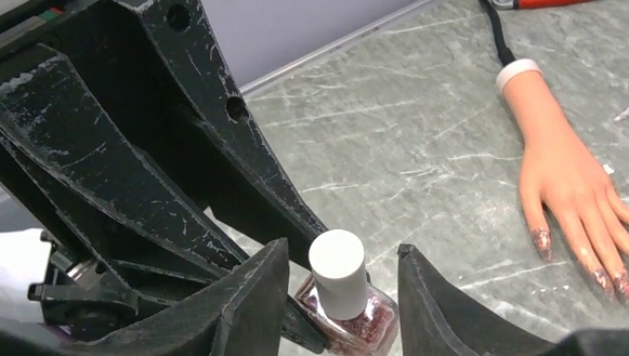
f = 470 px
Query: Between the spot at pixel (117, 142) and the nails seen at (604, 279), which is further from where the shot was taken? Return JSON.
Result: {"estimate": "nails seen at (604, 279)"}
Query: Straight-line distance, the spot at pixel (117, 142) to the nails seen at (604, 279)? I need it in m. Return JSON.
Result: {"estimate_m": 0.398}
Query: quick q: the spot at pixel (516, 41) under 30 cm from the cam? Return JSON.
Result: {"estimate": false}
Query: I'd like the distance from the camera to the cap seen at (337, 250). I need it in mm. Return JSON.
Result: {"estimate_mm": 131}
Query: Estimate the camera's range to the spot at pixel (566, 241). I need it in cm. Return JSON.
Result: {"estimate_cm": 42.7}
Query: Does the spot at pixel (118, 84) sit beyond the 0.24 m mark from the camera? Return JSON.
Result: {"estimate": false}
